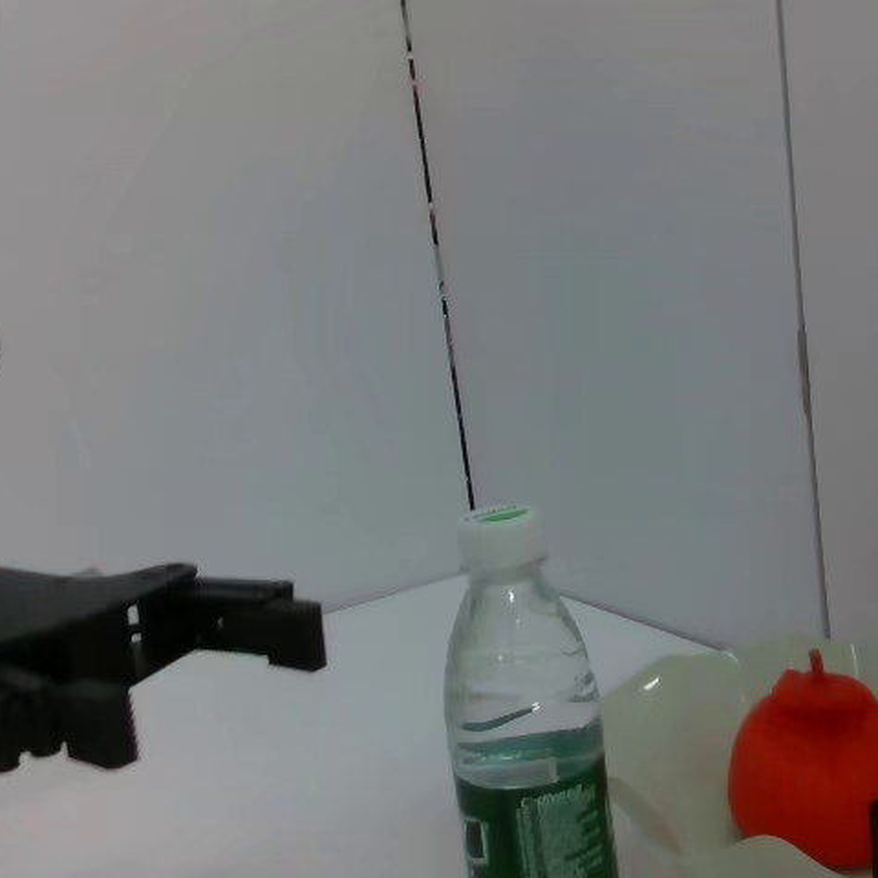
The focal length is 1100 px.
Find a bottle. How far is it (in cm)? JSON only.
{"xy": [522, 705], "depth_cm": 40.7}
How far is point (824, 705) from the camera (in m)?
0.48
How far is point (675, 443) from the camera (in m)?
0.73
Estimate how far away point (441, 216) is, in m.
0.92
